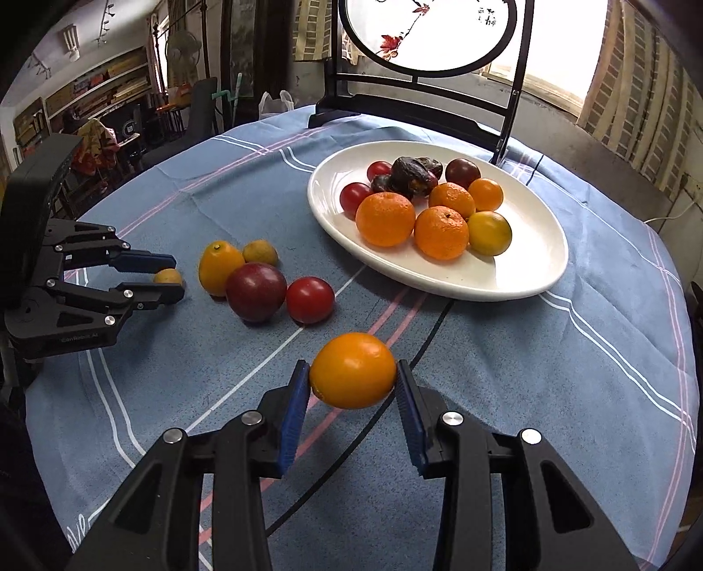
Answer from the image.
round orange fruit position in the image	(x=353, y=371)
white plate pixel	(x=540, y=263)
